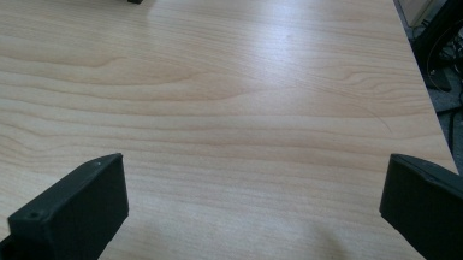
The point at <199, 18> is 0.0 centimeters above the table.
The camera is 10.9 centimeters above the table.
